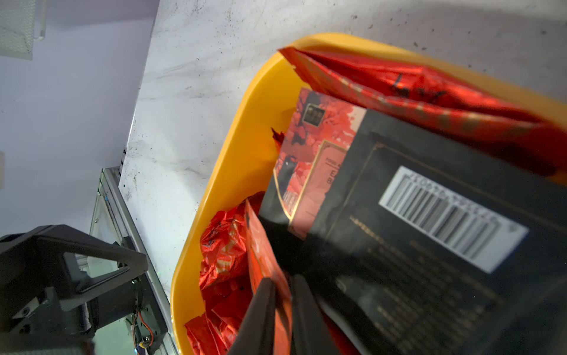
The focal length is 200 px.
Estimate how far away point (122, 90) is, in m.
0.443
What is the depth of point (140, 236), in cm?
37.7
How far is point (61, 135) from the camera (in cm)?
42.1
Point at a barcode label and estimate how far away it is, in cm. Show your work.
Location: (475, 232)
Edges: (438, 242), (464, 197)
Size in the image = √((464 − 438)² + (242 − 197)²) = 52 px
Real size ≈ 1.6 cm
Distance = focal length × real size ÷ size in the image = 200 × 1.6 ÷ 52 = 6.2 cm
